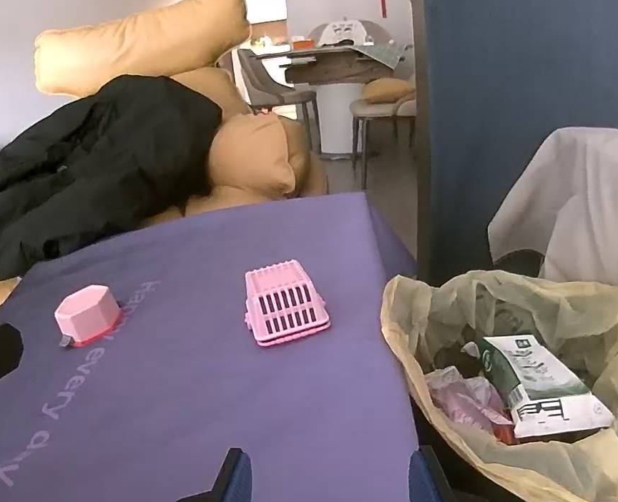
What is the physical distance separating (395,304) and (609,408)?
18.9 centimetres

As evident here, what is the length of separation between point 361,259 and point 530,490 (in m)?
0.284

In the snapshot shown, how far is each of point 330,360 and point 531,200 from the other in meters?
0.404

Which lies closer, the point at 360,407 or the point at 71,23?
the point at 360,407

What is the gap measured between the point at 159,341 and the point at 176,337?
0.016m

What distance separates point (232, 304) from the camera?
1.317 ft

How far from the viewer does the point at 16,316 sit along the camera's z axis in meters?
0.485

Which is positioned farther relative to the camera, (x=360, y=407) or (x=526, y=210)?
(x=526, y=210)

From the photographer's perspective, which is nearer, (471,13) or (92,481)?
(92,481)

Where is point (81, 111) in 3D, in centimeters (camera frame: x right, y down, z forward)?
(-51.4, -34.6, 88.9)

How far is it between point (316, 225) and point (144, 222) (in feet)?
1.181

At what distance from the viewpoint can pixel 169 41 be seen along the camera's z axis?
1108mm

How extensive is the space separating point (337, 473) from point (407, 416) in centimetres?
5.8

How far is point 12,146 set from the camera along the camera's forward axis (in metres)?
0.820

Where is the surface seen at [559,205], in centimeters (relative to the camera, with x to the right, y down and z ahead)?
(30.9, -7.1, 49.1)

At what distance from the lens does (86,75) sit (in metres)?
1.094

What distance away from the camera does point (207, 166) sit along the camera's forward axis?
0.904m

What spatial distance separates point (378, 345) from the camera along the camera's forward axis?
310 mm

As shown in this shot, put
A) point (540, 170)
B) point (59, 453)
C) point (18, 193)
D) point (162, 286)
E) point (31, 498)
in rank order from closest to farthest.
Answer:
point (31, 498)
point (59, 453)
point (162, 286)
point (540, 170)
point (18, 193)

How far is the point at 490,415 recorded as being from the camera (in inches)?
10.68

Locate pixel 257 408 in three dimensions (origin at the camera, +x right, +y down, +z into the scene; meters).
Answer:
(-0.034, 0.101, 0.271)

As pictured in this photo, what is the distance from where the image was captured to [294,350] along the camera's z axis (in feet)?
1.053

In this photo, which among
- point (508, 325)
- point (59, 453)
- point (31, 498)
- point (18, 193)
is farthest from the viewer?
point (18, 193)
